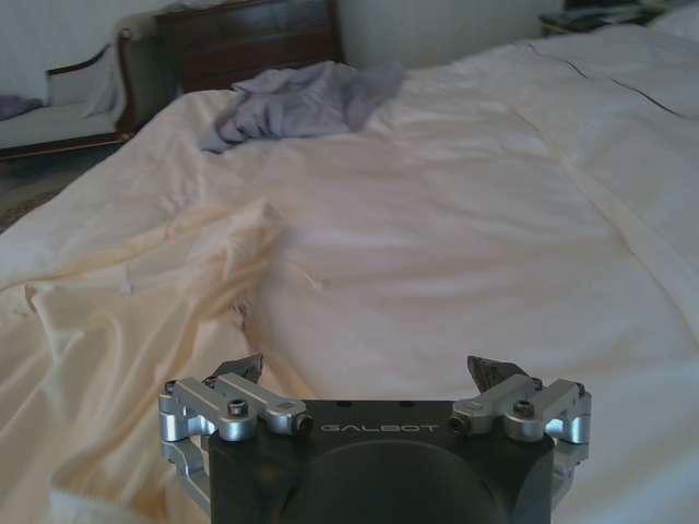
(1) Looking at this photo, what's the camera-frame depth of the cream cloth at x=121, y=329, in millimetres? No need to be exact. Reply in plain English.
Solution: That's 504 mm.
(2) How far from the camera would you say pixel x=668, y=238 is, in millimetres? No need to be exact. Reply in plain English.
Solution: The camera is 450 mm from pixel x=668, y=238.
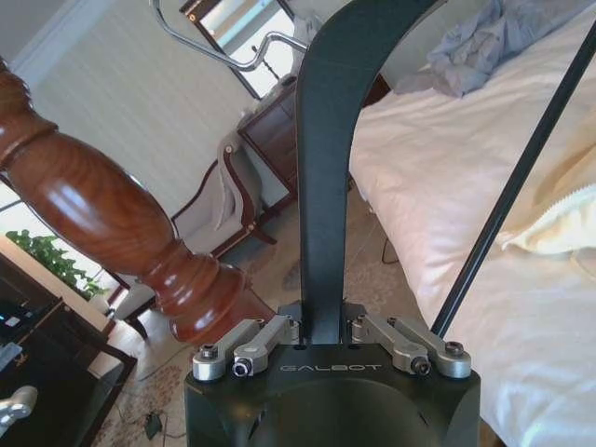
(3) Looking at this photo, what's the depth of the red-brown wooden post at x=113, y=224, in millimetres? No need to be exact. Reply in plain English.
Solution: That's 292 mm.
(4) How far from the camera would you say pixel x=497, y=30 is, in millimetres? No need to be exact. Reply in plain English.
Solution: The camera is 912 mm from pixel x=497, y=30.
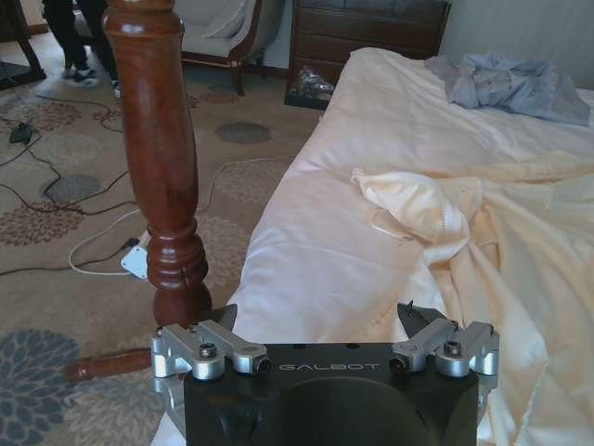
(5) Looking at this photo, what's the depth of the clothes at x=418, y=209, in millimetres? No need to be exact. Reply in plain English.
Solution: That's 467 mm.
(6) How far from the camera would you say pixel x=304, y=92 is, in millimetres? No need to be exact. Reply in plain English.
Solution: The camera is 2922 mm from pixel x=304, y=92.
